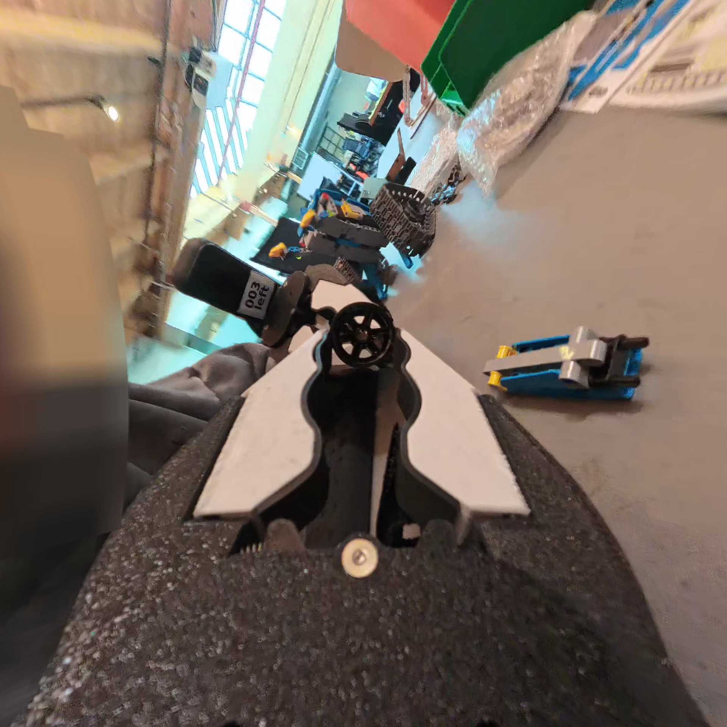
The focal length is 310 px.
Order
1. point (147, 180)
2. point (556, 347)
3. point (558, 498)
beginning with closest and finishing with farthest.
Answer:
point (558, 498)
point (556, 347)
point (147, 180)

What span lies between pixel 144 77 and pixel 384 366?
5.657 m

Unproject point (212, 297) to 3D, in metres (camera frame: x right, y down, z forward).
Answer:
(-0.120, -0.052, 0.242)

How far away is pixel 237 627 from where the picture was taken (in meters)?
0.044

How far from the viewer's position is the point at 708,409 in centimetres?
10.1

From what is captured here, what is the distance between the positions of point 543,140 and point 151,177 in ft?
19.718

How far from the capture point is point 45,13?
8.325 ft

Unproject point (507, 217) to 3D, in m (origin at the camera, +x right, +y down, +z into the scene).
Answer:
(0.124, -0.126, 0.262)

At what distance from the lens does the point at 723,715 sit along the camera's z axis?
7.4 centimetres

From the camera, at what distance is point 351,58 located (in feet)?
3.100

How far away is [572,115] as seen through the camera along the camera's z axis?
0.800 ft

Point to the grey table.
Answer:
(590, 236)

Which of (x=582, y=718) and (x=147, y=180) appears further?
(x=147, y=180)

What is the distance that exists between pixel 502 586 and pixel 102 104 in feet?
16.998

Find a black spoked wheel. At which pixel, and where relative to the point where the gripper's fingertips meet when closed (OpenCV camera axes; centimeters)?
(362,340), offset (0.0, 0.4, -0.9)

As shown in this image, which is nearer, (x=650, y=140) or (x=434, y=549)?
(x=434, y=549)

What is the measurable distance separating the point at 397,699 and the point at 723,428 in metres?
0.125

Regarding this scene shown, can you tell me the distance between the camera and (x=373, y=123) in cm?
237.1

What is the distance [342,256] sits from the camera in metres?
0.437

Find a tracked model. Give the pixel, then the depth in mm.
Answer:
[401, 217], 377 mm
